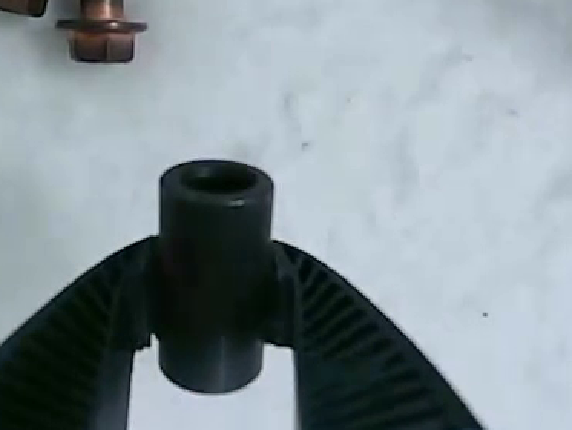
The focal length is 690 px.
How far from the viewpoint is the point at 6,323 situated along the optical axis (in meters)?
0.183

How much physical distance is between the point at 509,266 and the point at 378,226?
0.040 meters

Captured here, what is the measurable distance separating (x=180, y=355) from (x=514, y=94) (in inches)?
4.43

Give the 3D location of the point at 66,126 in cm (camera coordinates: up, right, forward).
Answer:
(2.2, -5.5, 16.8)

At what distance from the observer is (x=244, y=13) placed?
0.544 feet

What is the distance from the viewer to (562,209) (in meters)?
0.194

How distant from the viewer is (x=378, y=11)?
0.559 ft

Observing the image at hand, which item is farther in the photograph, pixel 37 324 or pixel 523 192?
pixel 523 192

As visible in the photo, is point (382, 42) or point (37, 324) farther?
point (382, 42)

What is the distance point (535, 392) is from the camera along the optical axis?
0.212m

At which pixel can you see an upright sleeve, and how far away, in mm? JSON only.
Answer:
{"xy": [215, 234], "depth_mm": 112}

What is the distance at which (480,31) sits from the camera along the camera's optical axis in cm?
17.6

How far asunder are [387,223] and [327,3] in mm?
60

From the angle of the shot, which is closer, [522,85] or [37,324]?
[37,324]

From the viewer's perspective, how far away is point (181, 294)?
118mm

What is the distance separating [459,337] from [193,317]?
107 millimetres

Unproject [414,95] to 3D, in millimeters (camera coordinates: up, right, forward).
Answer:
(31, 33, 178)

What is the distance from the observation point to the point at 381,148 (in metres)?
0.181
